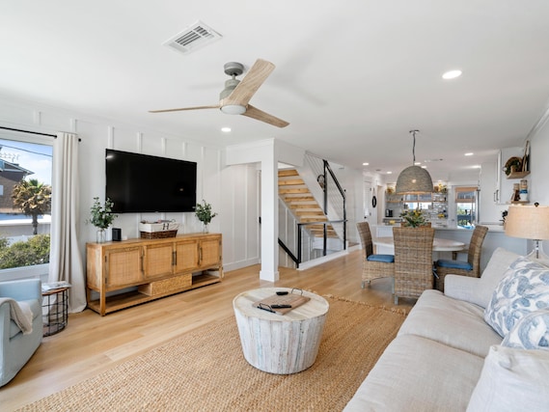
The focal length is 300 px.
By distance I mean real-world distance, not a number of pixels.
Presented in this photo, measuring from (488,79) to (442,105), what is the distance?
0.69 m

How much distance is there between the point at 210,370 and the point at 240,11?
2.46 m

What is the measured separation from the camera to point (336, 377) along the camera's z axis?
2.19 metres

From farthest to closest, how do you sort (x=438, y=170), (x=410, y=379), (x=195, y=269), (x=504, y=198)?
(x=438, y=170)
(x=504, y=198)
(x=195, y=269)
(x=410, y=379)

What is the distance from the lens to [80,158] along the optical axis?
12.0 ft

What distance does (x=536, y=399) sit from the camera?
754 mm

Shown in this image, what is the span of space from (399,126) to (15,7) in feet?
14.0

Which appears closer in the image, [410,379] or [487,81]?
[410,379]

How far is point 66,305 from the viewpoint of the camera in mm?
3129

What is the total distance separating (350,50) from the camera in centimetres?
222

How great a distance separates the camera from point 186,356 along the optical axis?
244 centimetres

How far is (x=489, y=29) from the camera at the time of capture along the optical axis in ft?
6.51

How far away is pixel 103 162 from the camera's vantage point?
3.88 meters

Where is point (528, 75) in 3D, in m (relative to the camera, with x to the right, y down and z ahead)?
(2.22, -1.14, 2.71)

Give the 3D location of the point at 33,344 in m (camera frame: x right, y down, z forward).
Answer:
(-2.03, 1.17, 2.40)

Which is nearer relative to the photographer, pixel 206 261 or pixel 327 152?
pixel 206 261

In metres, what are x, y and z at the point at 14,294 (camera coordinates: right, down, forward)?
(-2.26, 0.77, 2.48)

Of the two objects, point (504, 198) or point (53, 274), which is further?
point (504, 198)

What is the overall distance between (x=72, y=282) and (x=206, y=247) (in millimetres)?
1818

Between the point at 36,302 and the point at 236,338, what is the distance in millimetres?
1796

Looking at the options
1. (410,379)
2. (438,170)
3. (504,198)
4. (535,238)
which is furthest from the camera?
(438,170)

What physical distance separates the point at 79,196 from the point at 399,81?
384 cm

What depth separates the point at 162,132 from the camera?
14.9 ft
